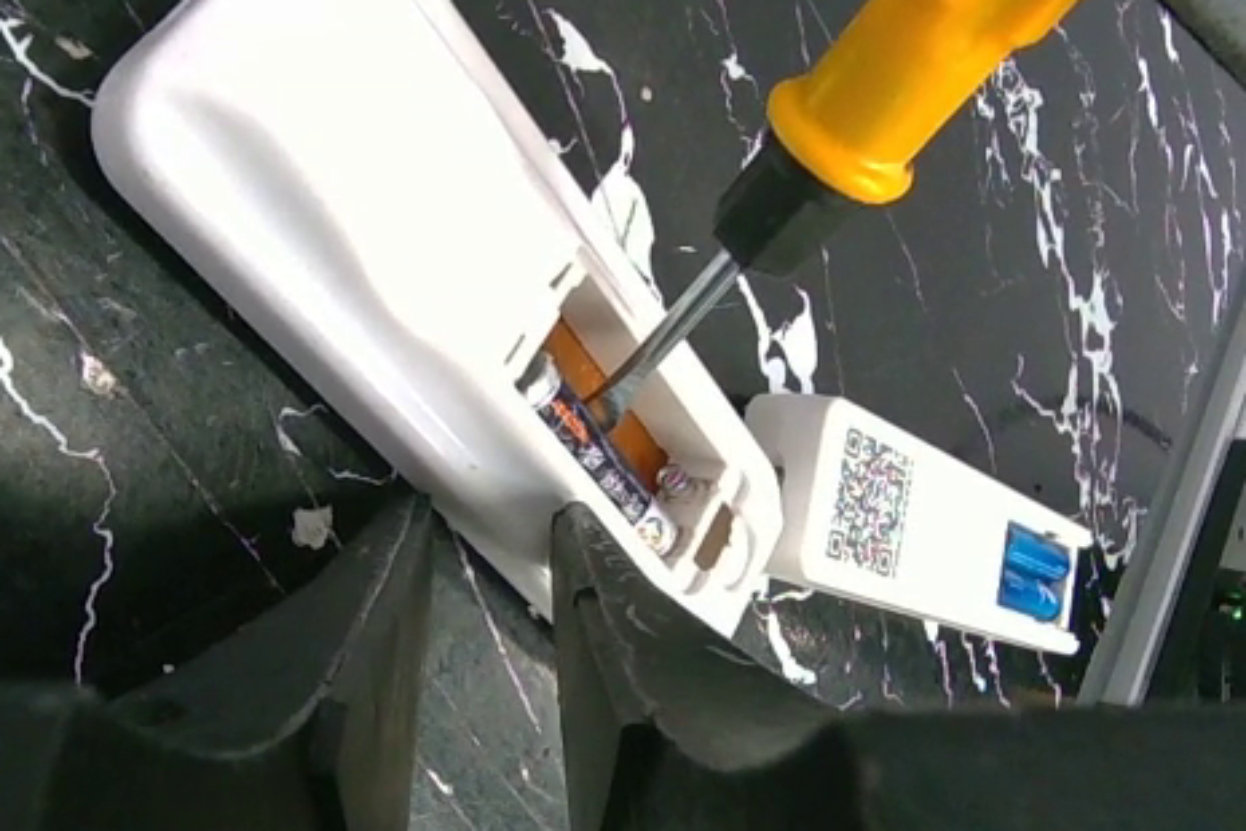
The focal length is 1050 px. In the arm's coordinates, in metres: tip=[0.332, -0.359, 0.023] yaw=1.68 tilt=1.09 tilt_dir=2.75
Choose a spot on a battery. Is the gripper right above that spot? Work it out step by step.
Battery: pixel (545, 390)
Where the gripper would land: (486, 528)
Offset right in the picture ≈ 0.002 m
Offset up in the picture ≈ 0.019 m
Picture right, in the arm's axes = (cos(yaw), sin(yaw)) = (cos(1.68), sin(1.68)) = (-0.109, 0.994)
Picture up, in the arm's axes = (-sin(yaw), cos(yaw)) = (-0.994, -0.109)
Move = offset right · picture right + offset up · picture up = 0.002 · (-0.109, 0.994) + 0.019 · (-0.994, -0.109) = (-0.019, 0.000) m
Target = tip + move = (0.332, -0.359) + (-0.019, 0.000) = (0.313, -0.359) m
Length of the move = √((-0.019)² + 0.000²) = 0.019 m
Lined up (within 0.02 m)? 0.019 < 0.02, so yes
